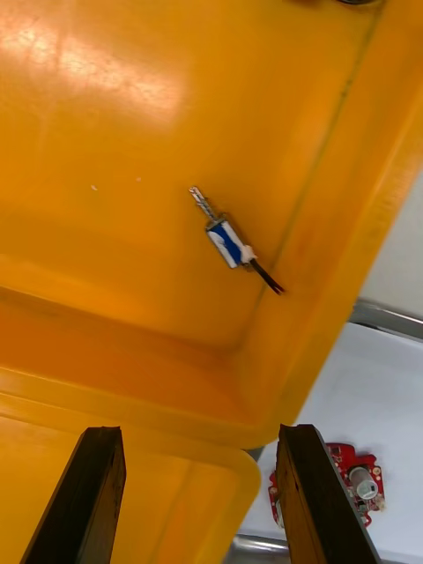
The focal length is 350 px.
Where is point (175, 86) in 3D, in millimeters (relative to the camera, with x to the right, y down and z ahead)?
(-15, -101, 187)

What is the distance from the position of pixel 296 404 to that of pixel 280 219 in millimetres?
106

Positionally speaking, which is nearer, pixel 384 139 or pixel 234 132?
pixel 384 139

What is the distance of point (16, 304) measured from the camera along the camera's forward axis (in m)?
0.211

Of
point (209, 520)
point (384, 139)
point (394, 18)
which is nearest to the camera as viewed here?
point (384, 139)

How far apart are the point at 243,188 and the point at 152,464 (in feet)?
0.720

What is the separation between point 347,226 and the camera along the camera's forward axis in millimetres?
154

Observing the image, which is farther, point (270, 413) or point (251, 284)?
point (251, 284)

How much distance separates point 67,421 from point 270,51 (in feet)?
0.725

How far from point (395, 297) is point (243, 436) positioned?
0.462 feet

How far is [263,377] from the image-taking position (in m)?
0.192

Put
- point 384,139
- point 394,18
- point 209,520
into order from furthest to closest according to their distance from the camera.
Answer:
point 209,520 → point 394,18 → point 384,139

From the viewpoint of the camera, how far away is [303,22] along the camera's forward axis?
0.592ft

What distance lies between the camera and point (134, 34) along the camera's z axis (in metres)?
0.178

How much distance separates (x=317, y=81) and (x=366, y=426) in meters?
0.246

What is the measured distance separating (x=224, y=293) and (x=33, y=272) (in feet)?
0.399

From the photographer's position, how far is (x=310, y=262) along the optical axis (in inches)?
7.04

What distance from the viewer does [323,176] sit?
0.634ft

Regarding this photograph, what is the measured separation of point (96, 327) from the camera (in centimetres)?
21.8

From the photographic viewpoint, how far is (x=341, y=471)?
272mm

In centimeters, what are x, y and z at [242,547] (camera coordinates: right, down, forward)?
(3.4, 23.2, 29.0)

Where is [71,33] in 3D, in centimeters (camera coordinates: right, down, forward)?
(-6.8, -12.4, 17.7)

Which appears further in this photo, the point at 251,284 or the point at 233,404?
the point at 251,284
